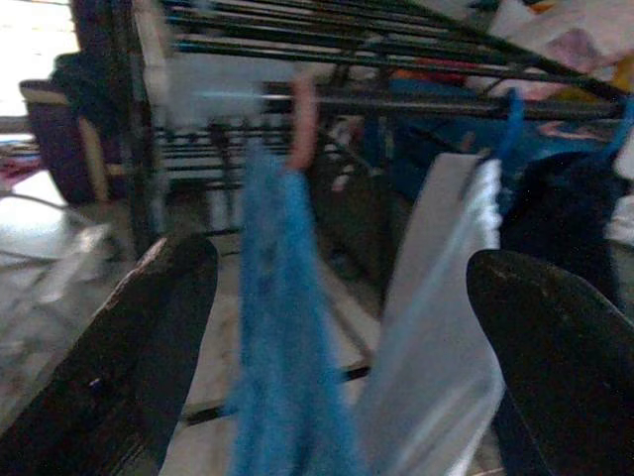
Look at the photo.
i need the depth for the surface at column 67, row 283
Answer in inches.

~38.4 in.

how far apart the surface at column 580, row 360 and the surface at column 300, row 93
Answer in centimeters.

~22.1 cm.

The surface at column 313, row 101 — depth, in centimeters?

~25.5 cm.

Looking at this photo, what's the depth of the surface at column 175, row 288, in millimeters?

~74 mm.

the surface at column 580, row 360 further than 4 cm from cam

Yes.

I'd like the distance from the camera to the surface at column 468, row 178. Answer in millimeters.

~392 mm.

